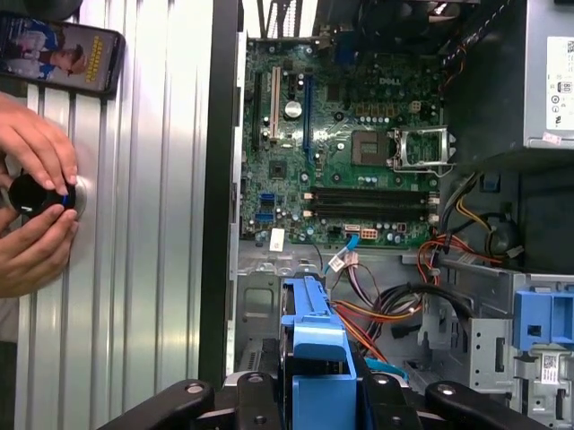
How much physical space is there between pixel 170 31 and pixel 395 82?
0.950 ft

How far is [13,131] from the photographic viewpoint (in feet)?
1.25

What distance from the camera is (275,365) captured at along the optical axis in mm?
132

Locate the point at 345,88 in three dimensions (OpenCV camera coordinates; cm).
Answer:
(7.2, -16.2, 43.5)

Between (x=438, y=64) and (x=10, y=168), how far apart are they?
0.52 metres

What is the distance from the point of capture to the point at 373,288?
1.456ft

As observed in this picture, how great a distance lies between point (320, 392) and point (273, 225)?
317 millimetres

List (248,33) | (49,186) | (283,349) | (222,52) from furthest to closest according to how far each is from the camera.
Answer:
(248,33)
(49,186)
(222,52)
(283,349)

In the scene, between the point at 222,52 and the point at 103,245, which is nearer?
the point at 222,52

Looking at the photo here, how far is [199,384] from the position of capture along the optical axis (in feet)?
0.35

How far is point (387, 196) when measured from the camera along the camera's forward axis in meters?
0.43

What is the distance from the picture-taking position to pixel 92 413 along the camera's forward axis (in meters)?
0.44

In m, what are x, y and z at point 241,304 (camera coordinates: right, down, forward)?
(-0.057, 0.106, 0.444)

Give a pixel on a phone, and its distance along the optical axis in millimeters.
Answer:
[62, 55], 434 millimeters

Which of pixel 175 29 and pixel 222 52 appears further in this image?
pixel 175 29

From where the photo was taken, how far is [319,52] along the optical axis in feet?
1.43

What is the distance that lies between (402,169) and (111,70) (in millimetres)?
378

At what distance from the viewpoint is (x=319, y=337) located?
126mm
